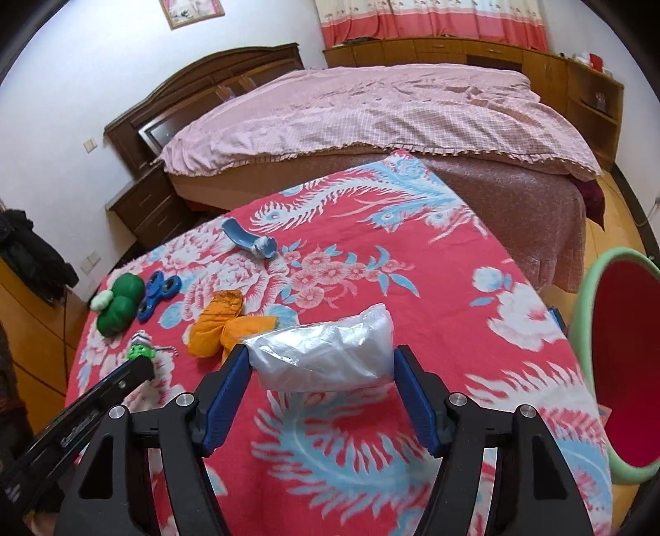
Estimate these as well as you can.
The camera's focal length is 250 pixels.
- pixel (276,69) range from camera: 70.2 inches
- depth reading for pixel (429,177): 9.8 inches
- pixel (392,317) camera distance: 6.4 inches
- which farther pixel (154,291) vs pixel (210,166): Pixel (210,166)
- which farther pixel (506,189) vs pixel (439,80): Pixel (439,80)
